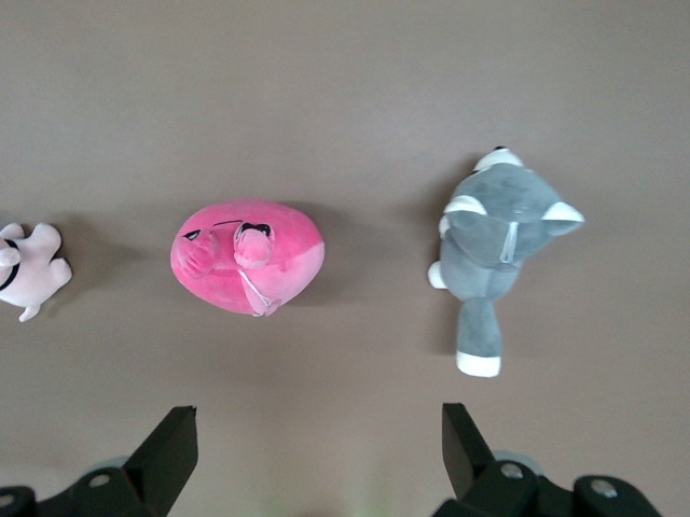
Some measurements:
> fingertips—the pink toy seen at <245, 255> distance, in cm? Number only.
27.3
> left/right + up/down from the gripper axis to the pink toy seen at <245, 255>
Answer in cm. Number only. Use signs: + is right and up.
(-8.8, 3.5)
